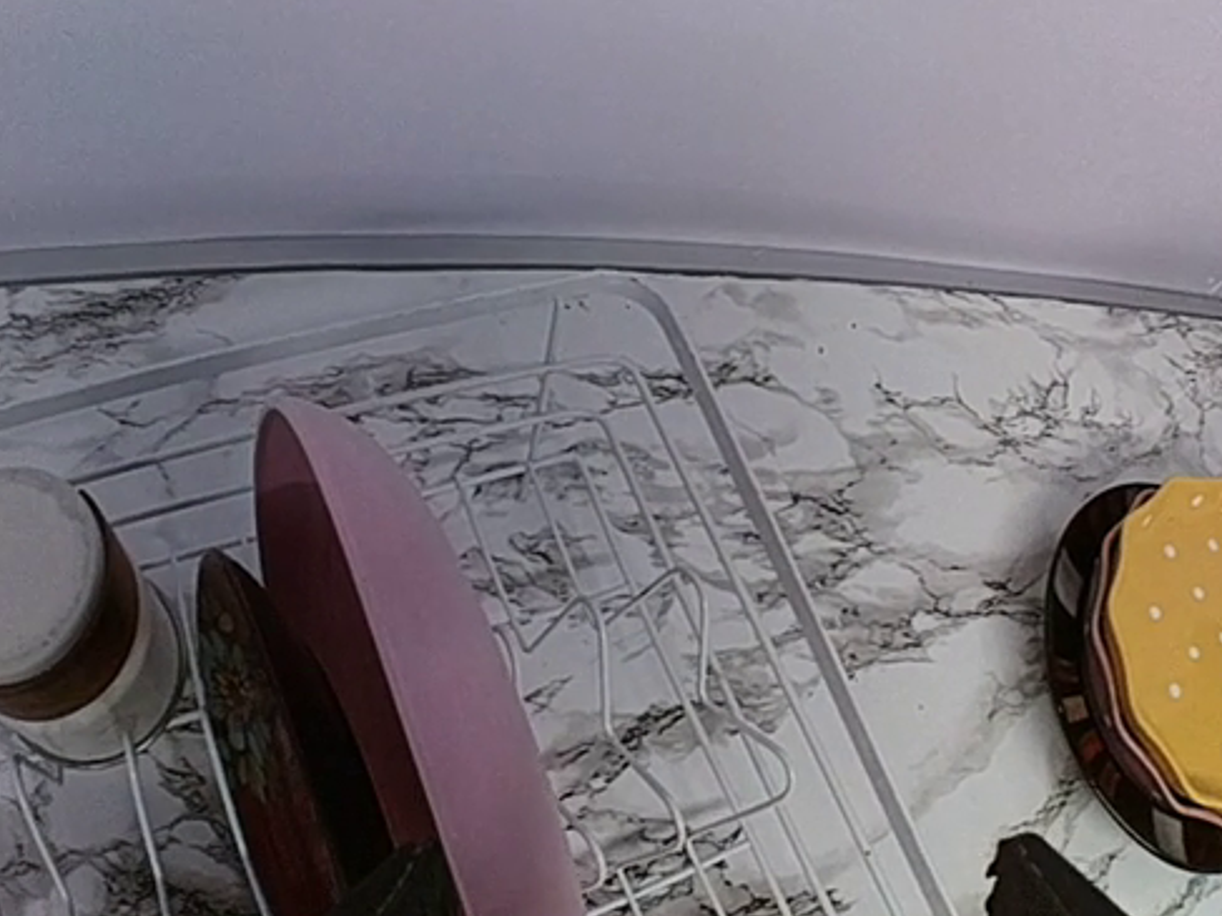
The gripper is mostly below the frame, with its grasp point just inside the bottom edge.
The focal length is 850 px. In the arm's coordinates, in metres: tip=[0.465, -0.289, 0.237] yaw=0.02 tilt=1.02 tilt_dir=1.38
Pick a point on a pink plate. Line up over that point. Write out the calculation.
Pink plate: pixel (397, 683)
Spot straight below the gripper: (524, 910)
Gap right in the image ~ -0.042 m
Gap up in the image ~ 0.028 m
Image right, in the arm's axes = (cos(yaw), sin(yaw)) = (cos(0.02), sin(0.02)) = (1.000, 0.020)
Image up, in the arm's axes = (-sin(yaw), cos(yaw)) = (-0.020, 1.000)
Move = gap right * image right + gap up * image up = -0.042 * (1.000, 0.020) + 0.028 * (-0.020, 1.000) = (-0.043, 0.027) m
Goal = tip + move = (0.465, -0.289) + (-0.043, 0.027) = (0.422, -0.262) m
Distance to move = sqrt((-0.043)**2 + 0.027**2) = 0.051 m
Lined up to begin with (within 0.02 m)? 0.051 >= 0.02, so no
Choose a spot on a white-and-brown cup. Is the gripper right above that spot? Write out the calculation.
White-and-brown cup: pixel (33, 621)
Spot straight below the gripper: (524, 910)
Gap right in the image ~ -0.152 m
Gap up in the image ~ 0.050 m
Image right, in the arm's axes = (cos(yaw), sin(yaw)) = (cos(0.02), sin(0.02)) = (1.000, 0.020)
Image up, in the arm's axes = (-sin(yaw), cos(yaw)) = (-0.020, 1.000)
Move = gap right * image right + gap up * image up = -0.152 * (1.000, 0.020) + 0.050 * (-0.020, 1.000) = (-0.153, 0.047) m
Goal = tip + move = (0.465, -0.289) + (-0.153, 0.047) = (0.312, -0.242) m
Distance to move = sqrt((-0.153)**2 + 0.047**2) = 0.160 m
Lined up (within 0.02 m)? 0.160 >= 0.02, so no
